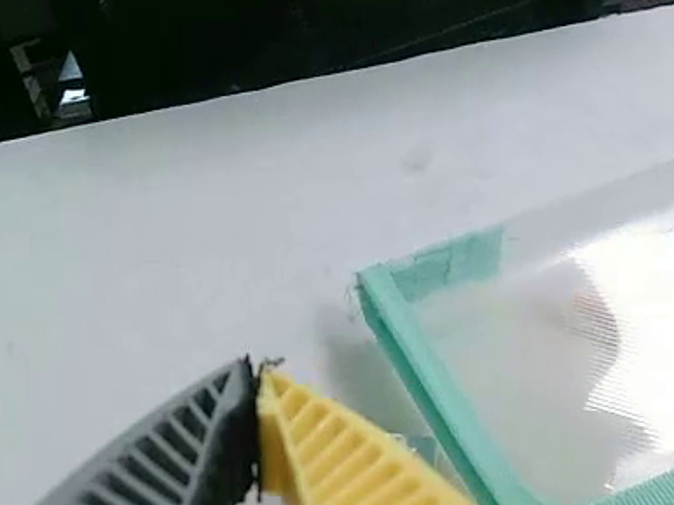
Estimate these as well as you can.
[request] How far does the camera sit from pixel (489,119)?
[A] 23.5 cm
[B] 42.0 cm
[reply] [B] 42.0 cm
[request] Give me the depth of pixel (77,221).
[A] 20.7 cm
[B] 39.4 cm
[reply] [B] 39.4 cm
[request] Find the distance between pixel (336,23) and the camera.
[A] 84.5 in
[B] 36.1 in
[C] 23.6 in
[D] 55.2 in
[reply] [C] 23.6 in
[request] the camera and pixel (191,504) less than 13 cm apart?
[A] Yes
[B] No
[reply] [A] Yes
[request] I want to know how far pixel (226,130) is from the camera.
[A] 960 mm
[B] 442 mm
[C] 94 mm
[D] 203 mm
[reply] [B] 442 mm
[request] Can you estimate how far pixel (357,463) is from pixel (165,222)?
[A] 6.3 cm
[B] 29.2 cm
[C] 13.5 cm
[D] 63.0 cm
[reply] [B] 29.2 cm
